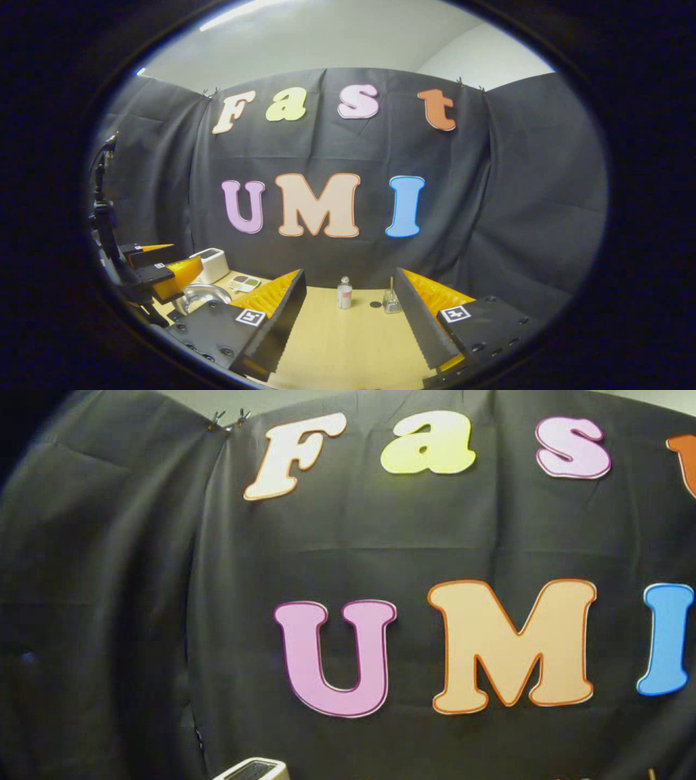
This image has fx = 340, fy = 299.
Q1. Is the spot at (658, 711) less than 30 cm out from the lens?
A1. no

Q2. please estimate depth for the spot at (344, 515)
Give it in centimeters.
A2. 79.0 cm

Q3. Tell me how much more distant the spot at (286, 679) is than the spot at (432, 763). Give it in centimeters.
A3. 16.5 cm

